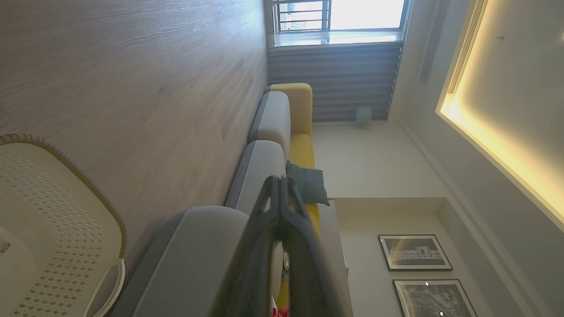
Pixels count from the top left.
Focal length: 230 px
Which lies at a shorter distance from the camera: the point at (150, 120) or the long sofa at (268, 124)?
The point at (150, 120).
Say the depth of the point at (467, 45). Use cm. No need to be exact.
240 cm.
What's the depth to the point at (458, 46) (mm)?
2441 mm.
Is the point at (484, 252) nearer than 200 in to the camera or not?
Yes.
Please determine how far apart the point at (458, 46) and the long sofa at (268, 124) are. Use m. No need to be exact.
2.35 m.
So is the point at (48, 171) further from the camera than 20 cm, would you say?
Yes.
